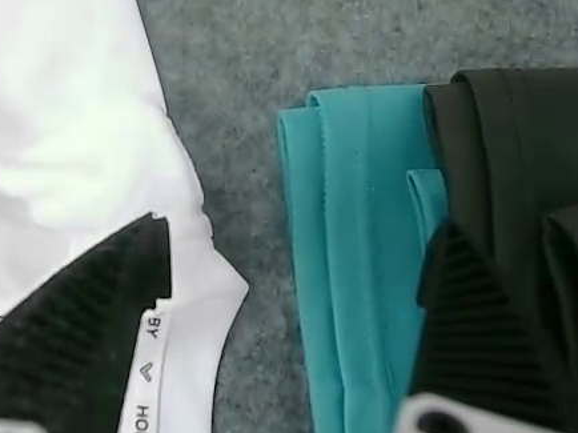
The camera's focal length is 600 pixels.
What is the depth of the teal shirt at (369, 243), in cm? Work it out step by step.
True span ≈ 10.0 cm
Edges: (352, 87), (391, 426)
Apparent span = √((391 - 352)² + (426 - 87)²) = 341 px
Distance from the camera = focal length × true span / apparent span = 600 × 10.0 / 341 = 17.6 cm
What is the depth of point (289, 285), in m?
0.186
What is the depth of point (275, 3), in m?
0.197
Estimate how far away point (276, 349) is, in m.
0.183
